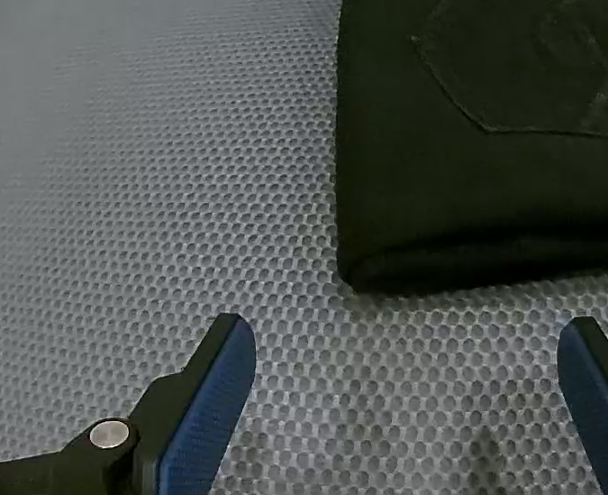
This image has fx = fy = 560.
the surface at column 127, row 202 depth from viewpoint (inches) = 9.7
the surface at column 586, row 35 depth (inches) = 8.5
lens-to-surface at column 568, row 492 distance (inches) = 5.9
Distance (the surface at column 466, row 391, the surface at column 346, row 215) (inches) = 2.9
range to the surface at column 466, row 391 (inches) = 6.9
